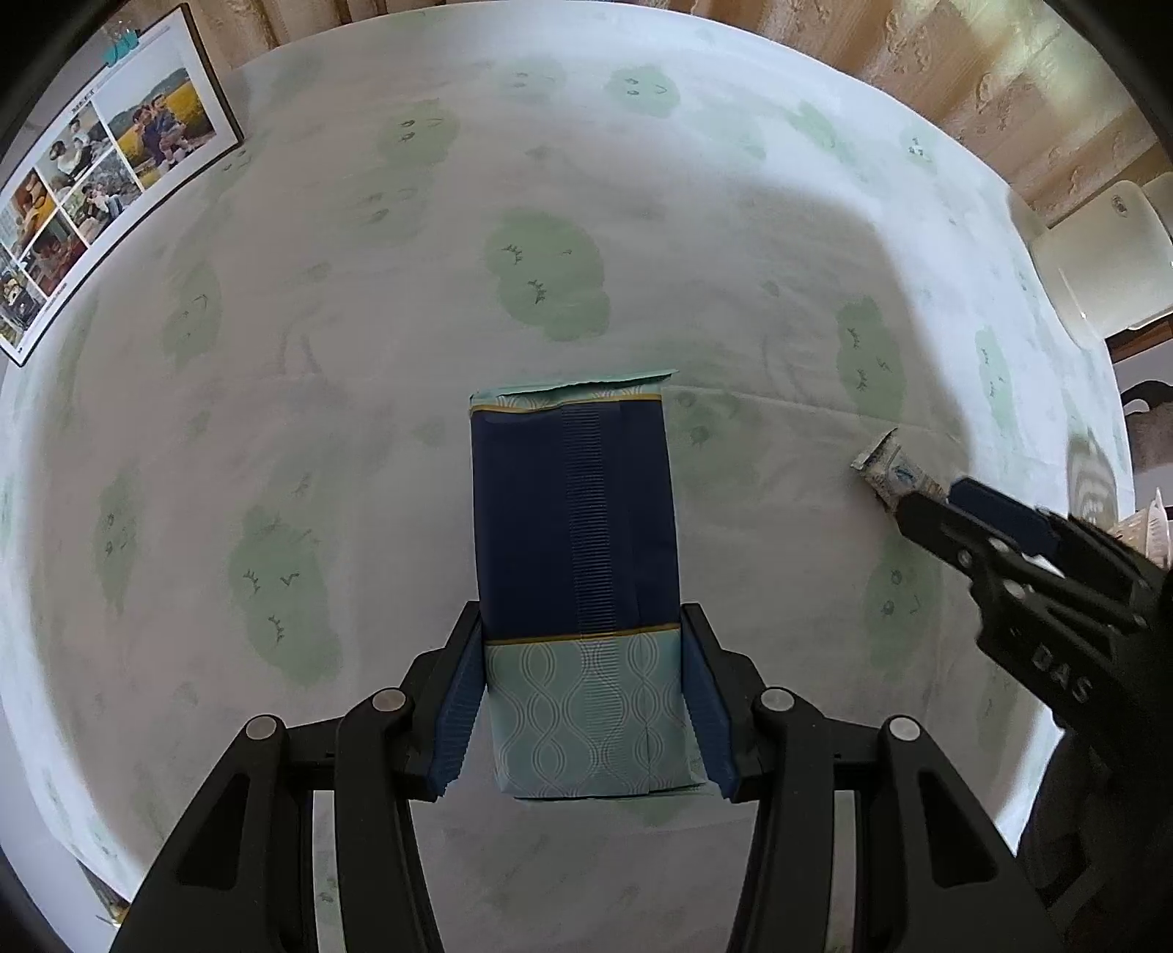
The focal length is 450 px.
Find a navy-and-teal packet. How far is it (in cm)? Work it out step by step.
Location: (572, 484)
Edge pixels: (479, 597), (678, 580)
Apparent size = sqrt((678 - 479)^2 + (597 - 580)^2) = 200 px
True size: about 4.9 cm
Depth = focal length * true size / apparent size = 450 * 4.9 / 200 = 11.0 cm
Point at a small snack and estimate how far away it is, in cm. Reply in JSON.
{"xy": [889, 471], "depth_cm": 15.6}
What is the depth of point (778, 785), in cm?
5.3
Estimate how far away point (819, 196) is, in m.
0.19
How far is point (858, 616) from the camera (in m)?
0.16
